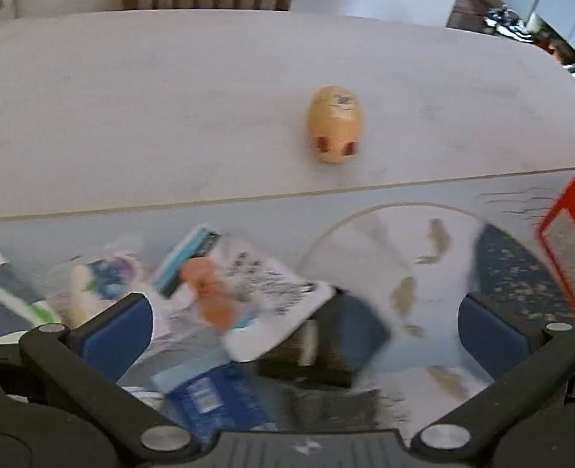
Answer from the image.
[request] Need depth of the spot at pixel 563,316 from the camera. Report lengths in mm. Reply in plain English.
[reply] In this image, the depth of the spot at pixel 563,316 is roughly 342 millimeters.
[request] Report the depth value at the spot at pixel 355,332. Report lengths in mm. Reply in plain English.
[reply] The scene depth at the spot at pixel 355,332 is 315 millimeters.
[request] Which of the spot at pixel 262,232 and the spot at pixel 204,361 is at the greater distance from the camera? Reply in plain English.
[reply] Of the pair the spot at pixel 262,232 and the spot at pixel 204,361, the one farther out is the spot at pixel 262,232.
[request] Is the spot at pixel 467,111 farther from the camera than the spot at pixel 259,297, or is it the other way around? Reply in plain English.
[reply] Out of the spot at pixel 467,111 and the spot at pixel 259,297, the one further from the camera is the spot at pixel 467,111.
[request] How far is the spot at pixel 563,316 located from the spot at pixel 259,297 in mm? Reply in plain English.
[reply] Between the spot at pixel 563,316 and the spot at pixel 259,297, the distance is 251 millimeters.
